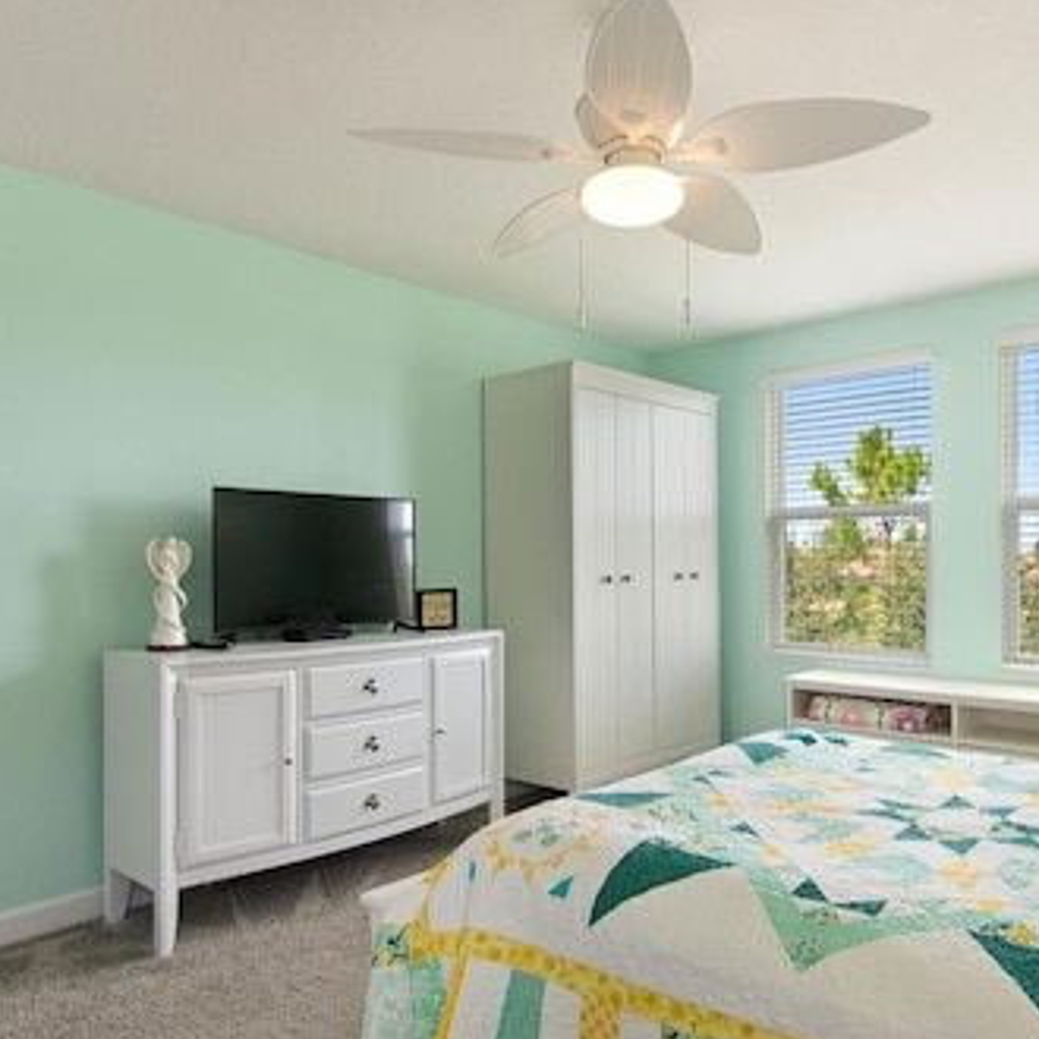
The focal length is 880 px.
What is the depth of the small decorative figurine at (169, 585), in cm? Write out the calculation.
Edge pixels: (168, 536), (168, 650)
True size ≈ 37.7 cm
Size in pixels = 650 - 536 = 114 px
Distance from the camera = focal length · true size / size in pixels = 880 · 37.7 / 114 = 291.0 cm
